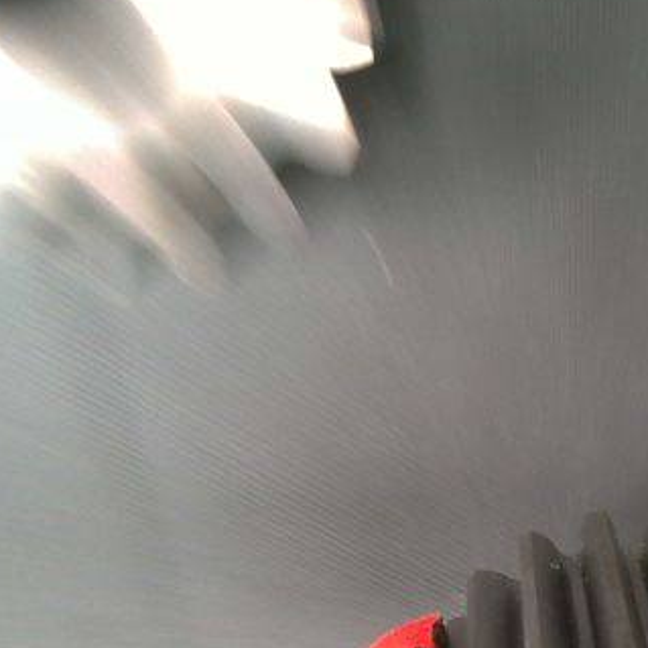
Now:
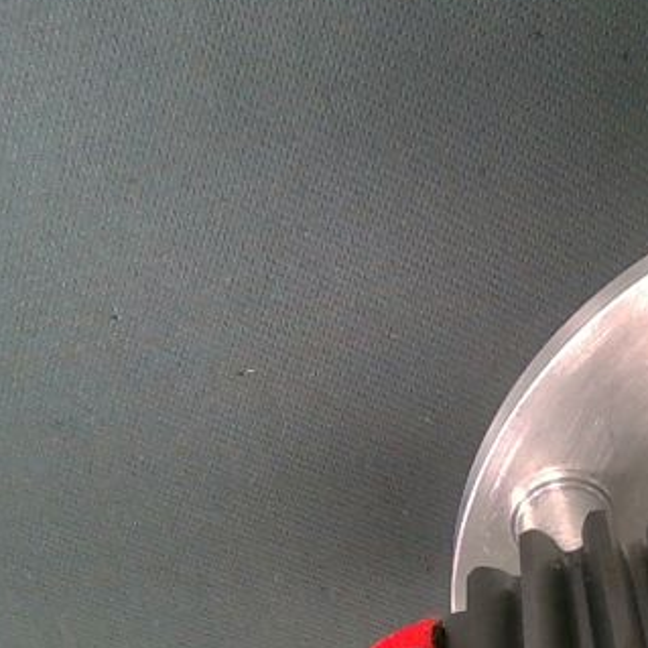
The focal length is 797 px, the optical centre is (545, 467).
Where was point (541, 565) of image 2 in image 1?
on the gripper
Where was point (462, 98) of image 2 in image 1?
out of view
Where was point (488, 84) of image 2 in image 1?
out of view
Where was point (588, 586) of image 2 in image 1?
on the gripper
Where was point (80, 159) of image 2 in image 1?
out of view
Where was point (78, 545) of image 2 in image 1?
out of view
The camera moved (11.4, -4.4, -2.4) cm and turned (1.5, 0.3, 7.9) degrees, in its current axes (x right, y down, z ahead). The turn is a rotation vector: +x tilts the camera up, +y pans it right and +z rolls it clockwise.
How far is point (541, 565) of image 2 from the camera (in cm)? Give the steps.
In image 1: it moves with the camera, so can't triangulate
Depth: about 8.6 cm
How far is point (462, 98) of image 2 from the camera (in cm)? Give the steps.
In image 1: out of view, so can't triangulate
Depth: about 10.8 cm
